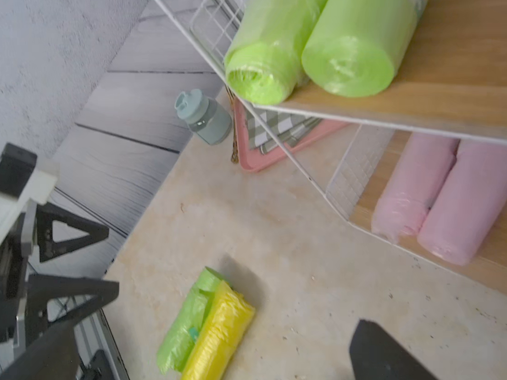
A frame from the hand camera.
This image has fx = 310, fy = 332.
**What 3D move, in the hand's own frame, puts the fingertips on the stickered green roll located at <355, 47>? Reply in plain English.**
Using the gripper's own axes, the move from the fingertips to the stickered green roll located at <355, 47> is 2.4 inches to the right, 2.6 inches up and 3.2 inches forward.

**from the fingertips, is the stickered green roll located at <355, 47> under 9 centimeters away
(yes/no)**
No

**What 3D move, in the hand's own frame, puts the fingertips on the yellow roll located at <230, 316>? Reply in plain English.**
The TCP reaches the yellow roll located at <230, 316> after a tool-frame translation of 0.6 inches to the right, 10.5 inches down and 8.1 inches forward.

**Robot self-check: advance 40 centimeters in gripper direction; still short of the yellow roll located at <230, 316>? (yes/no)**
No

